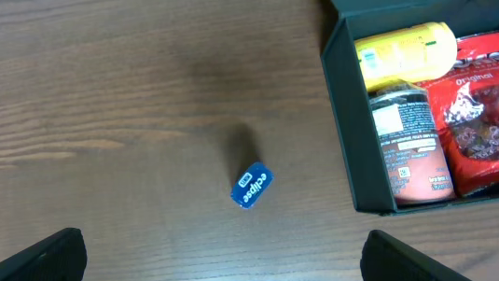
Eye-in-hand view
Tell me whether the small blue Eclipse gum pack seen at (254, 181) sits left of the fingers.
[A] No
[B] Yes
Answer: A
Still short of the small blue Eclipse gum pack seen at (254, 181) after the jaws advance 8.6 centimeters straight ahead?
[A] No
[B] Yes
Answer: B
